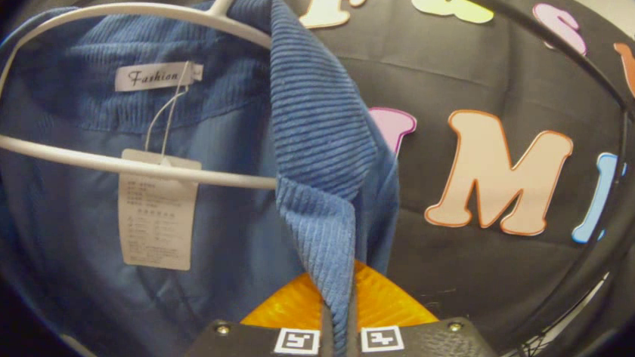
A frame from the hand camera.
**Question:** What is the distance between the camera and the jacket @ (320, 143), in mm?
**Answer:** 118 millimetres

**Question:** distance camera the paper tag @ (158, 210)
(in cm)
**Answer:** 11 centimetres

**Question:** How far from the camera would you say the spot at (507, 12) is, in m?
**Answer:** 0.35 metres

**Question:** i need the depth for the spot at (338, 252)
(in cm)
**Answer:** 12 centimetres

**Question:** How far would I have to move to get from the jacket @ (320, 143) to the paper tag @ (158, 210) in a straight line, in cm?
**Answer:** 10 centimetres

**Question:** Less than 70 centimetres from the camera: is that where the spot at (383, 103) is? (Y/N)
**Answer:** Y

